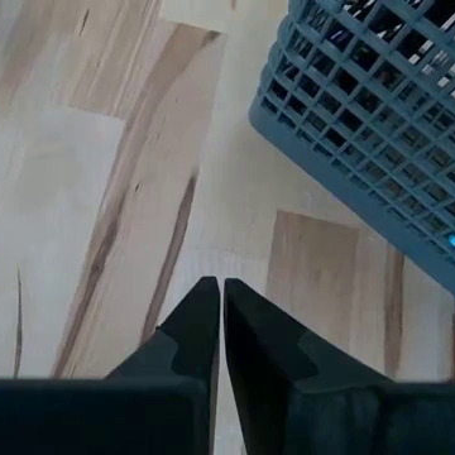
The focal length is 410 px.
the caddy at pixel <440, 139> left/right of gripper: Right
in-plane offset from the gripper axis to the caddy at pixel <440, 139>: 0.08 metres right; 0.03 metres up
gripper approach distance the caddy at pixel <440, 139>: 0.05 metres
